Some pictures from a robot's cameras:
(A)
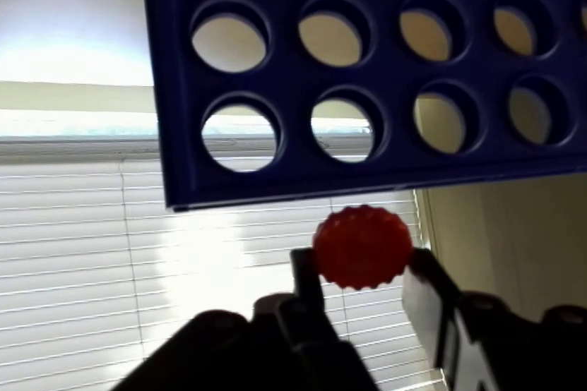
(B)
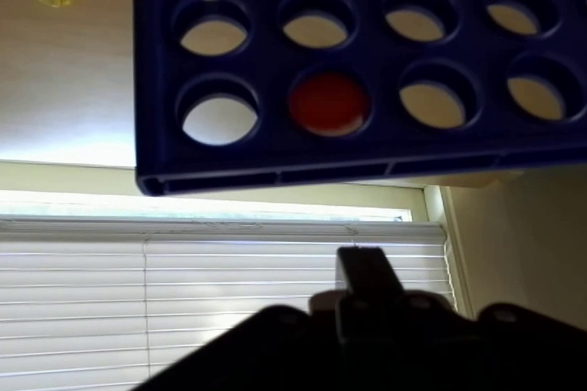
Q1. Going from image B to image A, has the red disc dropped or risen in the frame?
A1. Dropped

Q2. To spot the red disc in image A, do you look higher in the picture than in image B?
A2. No

